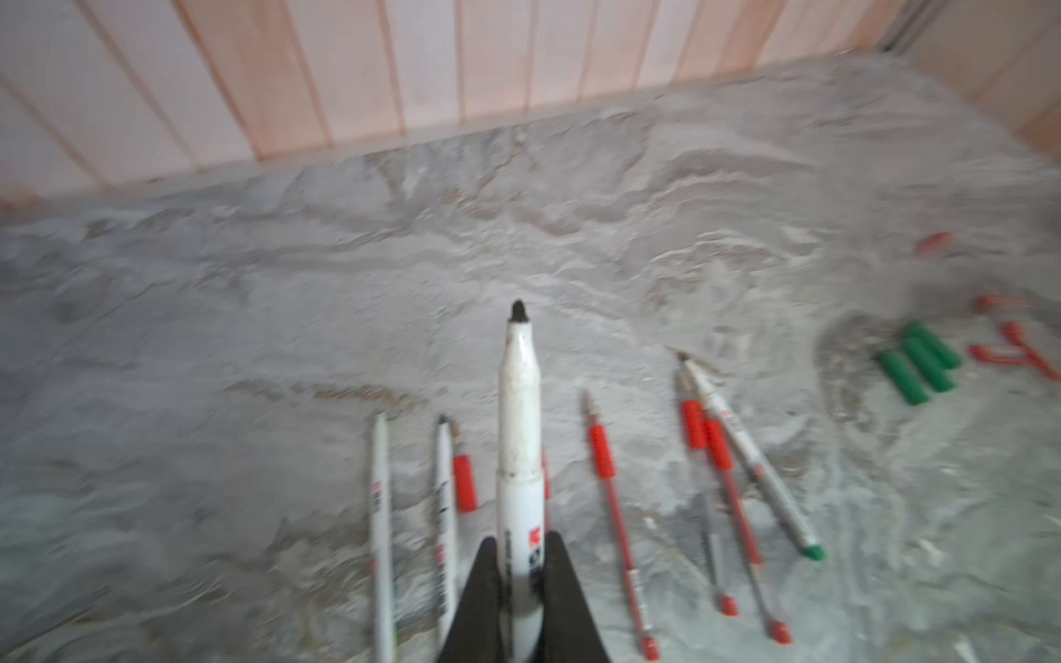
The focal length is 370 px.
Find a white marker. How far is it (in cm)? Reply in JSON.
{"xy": [521, 479], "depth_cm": 7.9}
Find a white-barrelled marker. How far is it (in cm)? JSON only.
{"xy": [444, 457], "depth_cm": 22.0}
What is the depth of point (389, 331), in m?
0.260
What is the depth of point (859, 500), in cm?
23.8
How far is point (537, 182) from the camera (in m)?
0.341
